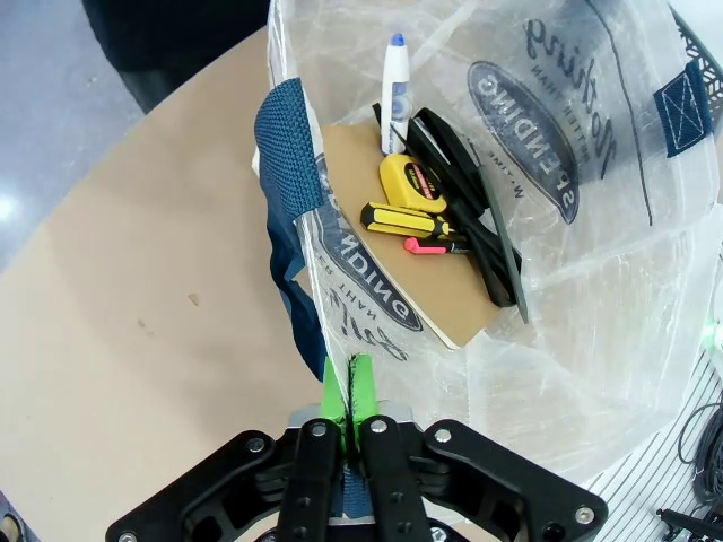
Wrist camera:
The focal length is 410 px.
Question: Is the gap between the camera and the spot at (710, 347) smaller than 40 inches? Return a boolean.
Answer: true

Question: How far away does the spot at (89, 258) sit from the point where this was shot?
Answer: Maybe 35.0 centimeters.

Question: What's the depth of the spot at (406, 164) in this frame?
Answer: The depth is 31.1 centimeters.

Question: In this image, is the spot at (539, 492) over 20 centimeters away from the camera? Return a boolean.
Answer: false

